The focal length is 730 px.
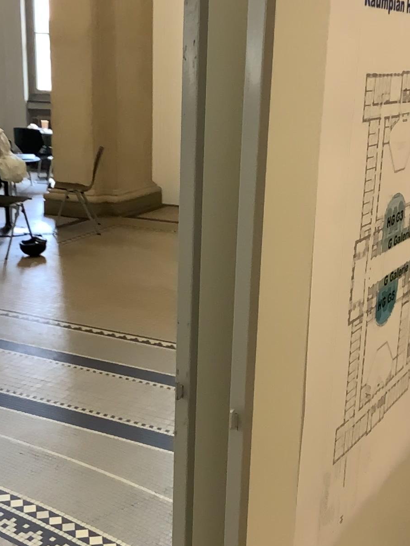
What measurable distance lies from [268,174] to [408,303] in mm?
767

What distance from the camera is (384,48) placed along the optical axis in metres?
1.20

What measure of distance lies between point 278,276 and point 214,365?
217 mm

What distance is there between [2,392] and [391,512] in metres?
2.23

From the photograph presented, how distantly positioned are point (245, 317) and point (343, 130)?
0.36 metres

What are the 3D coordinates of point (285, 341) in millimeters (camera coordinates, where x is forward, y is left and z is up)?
(1076, -119, -101)

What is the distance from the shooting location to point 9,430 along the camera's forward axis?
10.3 ft

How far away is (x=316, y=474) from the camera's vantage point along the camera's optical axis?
4.21 ft

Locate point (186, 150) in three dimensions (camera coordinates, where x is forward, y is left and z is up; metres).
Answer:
(0.98, 0.02, 0.16)

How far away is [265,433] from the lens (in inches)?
42.2

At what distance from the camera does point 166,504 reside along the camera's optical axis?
2613 mm

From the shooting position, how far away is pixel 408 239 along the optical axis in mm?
1492

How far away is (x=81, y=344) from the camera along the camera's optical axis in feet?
13.6

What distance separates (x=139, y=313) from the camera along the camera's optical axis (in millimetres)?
4650

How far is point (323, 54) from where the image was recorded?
1.01 metres

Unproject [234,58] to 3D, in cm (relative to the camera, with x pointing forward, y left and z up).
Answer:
(103, -4, 30)
